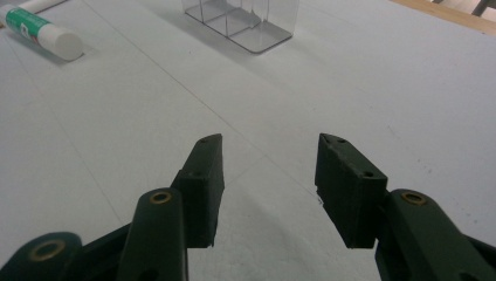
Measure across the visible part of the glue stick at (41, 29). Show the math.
Real size ≈ 2.2 cm
Endpoints: (35, 42), (46, 20)
Size in the image = √((46 - 35)² + (42 - 20)²) = 25 px
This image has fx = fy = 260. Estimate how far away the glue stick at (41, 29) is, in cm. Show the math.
Depth = focal length · real size / size in the image = 260 · 2.2 / 25 = 22.9 cm
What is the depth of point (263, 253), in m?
0.132
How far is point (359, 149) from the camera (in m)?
0.177
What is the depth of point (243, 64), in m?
0.236
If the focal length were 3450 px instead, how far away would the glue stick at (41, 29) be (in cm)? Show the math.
Depth = focal length · real size / size in the image = 3450 · 2.2 / 25 = 303.6 cm
